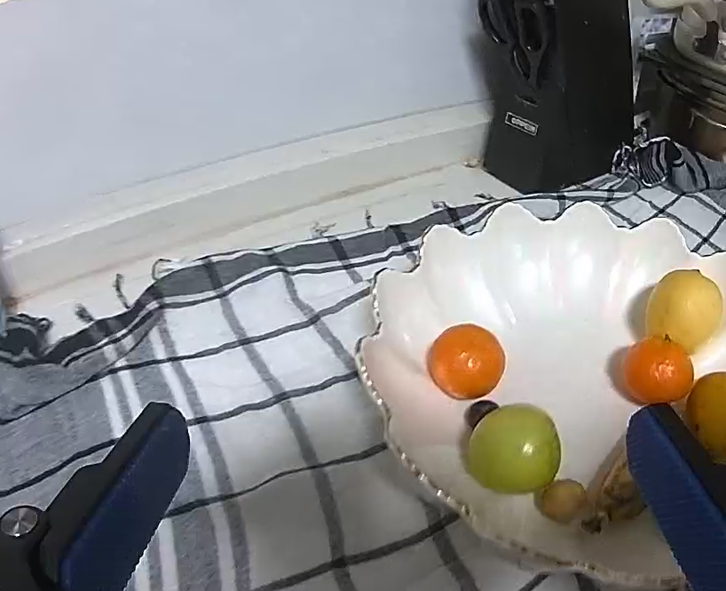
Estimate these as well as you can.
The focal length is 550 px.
Prompt: Which one is closer up, the spot at pixel <691, 88> or the spot at pixel <271, 436>?
Response: spot at pixel <271, 436>

Prompt: Which one is closer up, the spot at pixel <83, 533> or the spot at pixel <193, 319>?
Response: spot at pixel <83, 533>

Prompt: Which one is closer up, the spot at pixel <95, 173> or the spot at pixel <546, 519>?
Response: spot at pixel <546, 519>

Prompt: What's the camera depth reading for the spot at pixel <533, 238>? Answer in cm. Digits only.
Response: 38.0

Prompt: Distance between the spot at pixel <83, 533> and the spot at pixel <193, 319> please
Answer in cm. Digits only.
Response: 34.3

Prompt: What is the distance between the spot at pixel <271, 436> and the spot at pixel <691, 88>, measured point to point? Answer in cm. Digits only.
Response: 56.9

Prompt: How far are the spot at pixel <533, 238> and the spot at pixel <95, 173> from each other? Answer in cm. Digits only.
Response: 36.0

